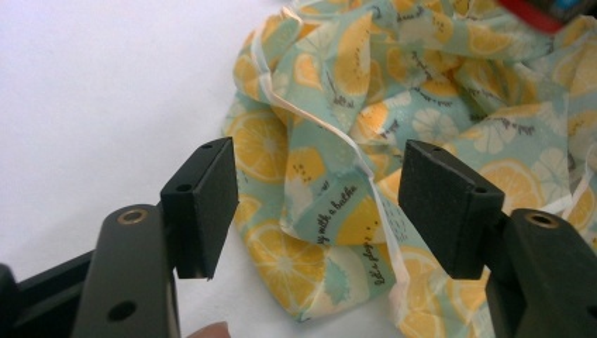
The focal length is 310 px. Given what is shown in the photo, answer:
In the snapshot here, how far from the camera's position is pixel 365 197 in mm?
129

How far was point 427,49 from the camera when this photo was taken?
258 mm

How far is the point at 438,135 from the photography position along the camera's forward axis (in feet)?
0.792

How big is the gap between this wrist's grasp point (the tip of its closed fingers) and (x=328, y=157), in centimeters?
2.3

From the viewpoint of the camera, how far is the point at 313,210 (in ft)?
0.446

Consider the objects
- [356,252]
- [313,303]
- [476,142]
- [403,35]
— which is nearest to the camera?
[313,303]

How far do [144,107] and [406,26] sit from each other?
0.612 feet

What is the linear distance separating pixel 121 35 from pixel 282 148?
0.155m

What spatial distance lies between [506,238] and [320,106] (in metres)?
0.092

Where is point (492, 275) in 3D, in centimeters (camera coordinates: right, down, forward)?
(4.7, 2.6, 7.4)

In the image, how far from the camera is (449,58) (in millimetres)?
269

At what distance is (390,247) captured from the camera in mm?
111

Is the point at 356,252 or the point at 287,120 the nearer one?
the point at 356,252

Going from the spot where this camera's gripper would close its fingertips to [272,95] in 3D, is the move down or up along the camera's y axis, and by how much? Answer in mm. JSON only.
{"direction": "up", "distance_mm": 28}

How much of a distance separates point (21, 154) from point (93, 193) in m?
0.047

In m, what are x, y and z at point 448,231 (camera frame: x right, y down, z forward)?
(0.041, 0.017, 0.084)

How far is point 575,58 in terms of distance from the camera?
249mm

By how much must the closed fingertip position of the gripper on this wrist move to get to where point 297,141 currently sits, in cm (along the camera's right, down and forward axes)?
(-0.5, -0.9, 4.2)

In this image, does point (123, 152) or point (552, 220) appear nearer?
point (552, 220)

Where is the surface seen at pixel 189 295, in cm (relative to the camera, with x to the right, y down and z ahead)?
(-5.4, 6.3, 15.2)

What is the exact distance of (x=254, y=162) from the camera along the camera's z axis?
0.176 meters

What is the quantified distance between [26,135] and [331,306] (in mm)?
192

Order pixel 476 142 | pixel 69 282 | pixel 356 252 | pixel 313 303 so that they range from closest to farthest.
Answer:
pixel 69 282 < pixel 313 303 < pixel 356 252 < pixel 476 142

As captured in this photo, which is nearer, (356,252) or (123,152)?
(356,252)

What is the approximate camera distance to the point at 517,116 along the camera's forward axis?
188 mm

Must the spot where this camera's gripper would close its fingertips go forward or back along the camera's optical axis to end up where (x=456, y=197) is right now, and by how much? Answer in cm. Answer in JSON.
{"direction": "back", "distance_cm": 2.7}

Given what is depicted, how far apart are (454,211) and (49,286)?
9.5 cm
